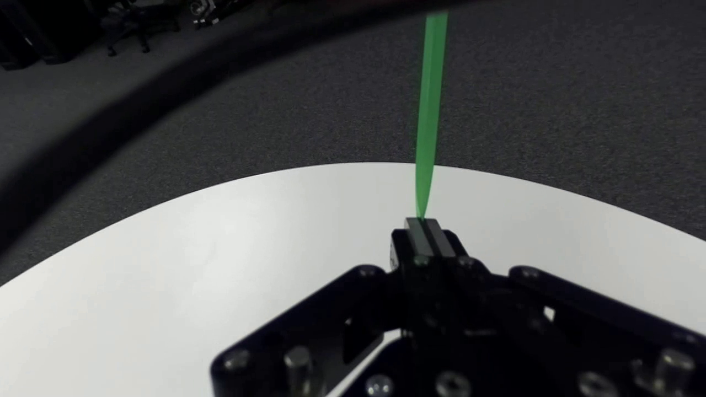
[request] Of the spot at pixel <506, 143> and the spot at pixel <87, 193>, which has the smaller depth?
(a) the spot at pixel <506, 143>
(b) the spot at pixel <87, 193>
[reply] a
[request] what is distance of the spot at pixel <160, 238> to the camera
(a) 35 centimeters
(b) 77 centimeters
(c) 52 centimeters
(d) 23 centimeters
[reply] c
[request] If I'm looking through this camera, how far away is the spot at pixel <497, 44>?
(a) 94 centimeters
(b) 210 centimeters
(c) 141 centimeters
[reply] b
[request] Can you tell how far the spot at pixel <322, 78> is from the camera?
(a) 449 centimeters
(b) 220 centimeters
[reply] b
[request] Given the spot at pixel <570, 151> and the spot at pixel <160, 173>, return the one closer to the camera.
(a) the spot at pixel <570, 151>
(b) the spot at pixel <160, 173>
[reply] a
